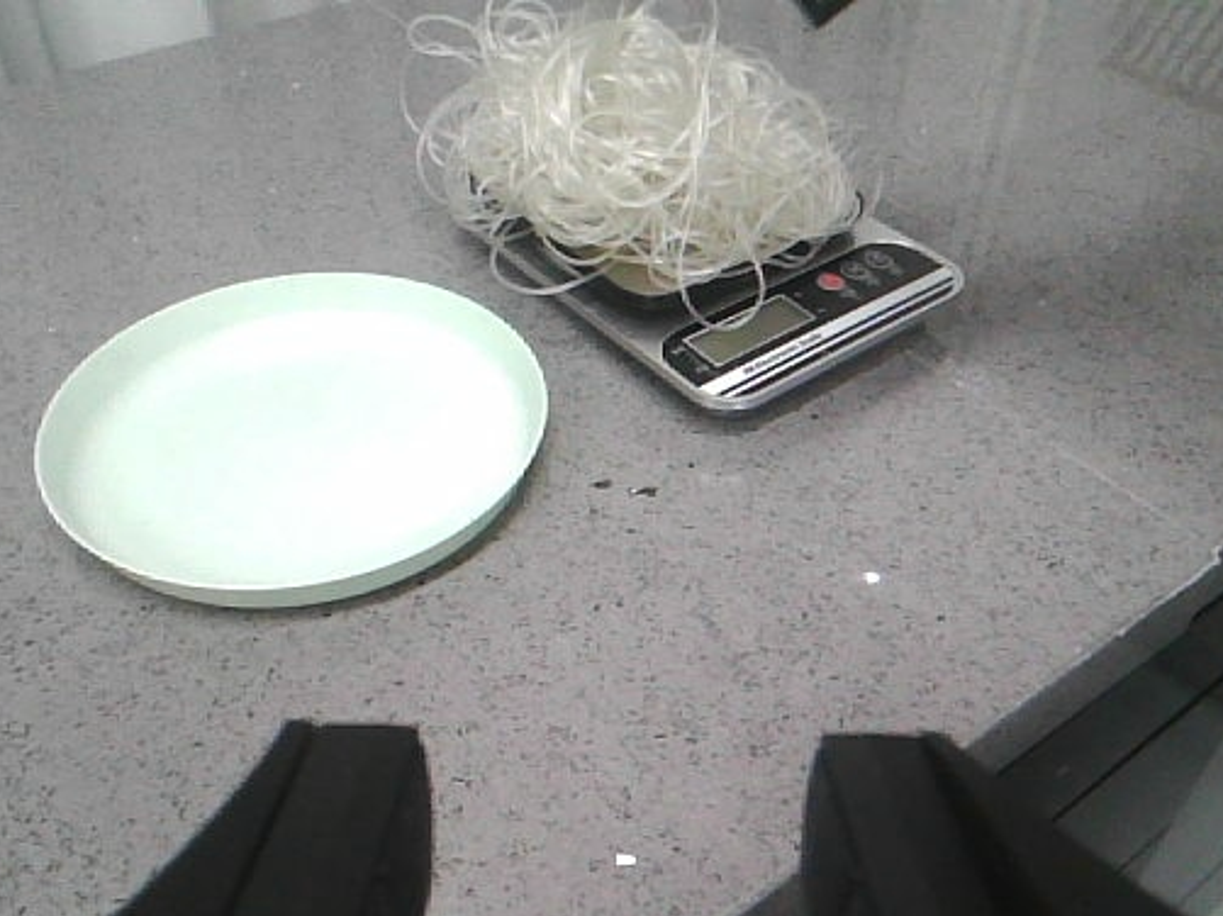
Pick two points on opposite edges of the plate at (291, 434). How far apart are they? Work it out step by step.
True size ≈ 17.8 cm
Edge pixels: (34, 479), (546, 406)
Apparent size = √((546 − 34)² + (479 − 406)²) = 517 px
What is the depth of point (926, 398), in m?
0.484
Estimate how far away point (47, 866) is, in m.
0.330
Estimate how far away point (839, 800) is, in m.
0.102
